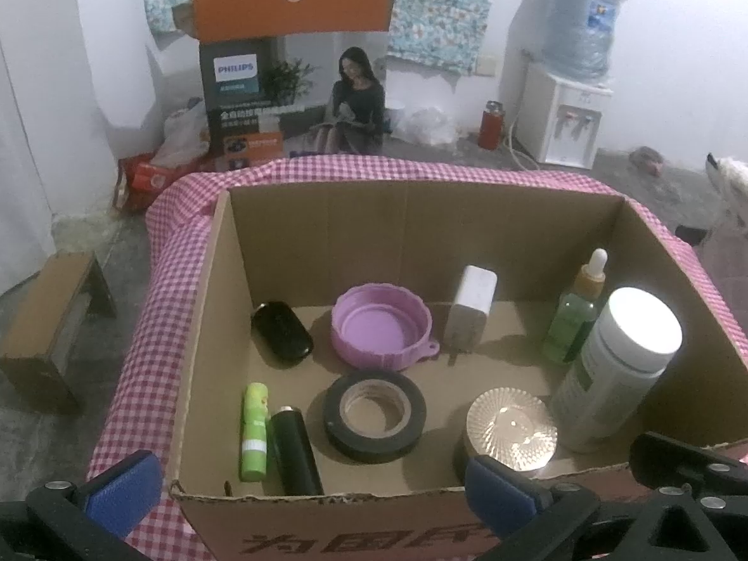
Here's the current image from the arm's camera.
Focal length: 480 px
To group a napkin with the gold round jar, which side of the photo, right or left, should it be placed on?
Answer: Right
A vertical partition drawn in the image halfway between the black tube at (293, 452) and the white-capped bottle at (617, 366) splits the picture in two. Which part holds the white-capped bottle at (617, 366): right or left?
Answer: Right
To lose sight of the green tube at (253, 430) as quickly as possible by panning, which way should the camera go, left or right?
Answer: Right
To help a person at the camera spot the green tube at (253, 430), should I tell them it's left or right of the black tape roll?
Answer: Left
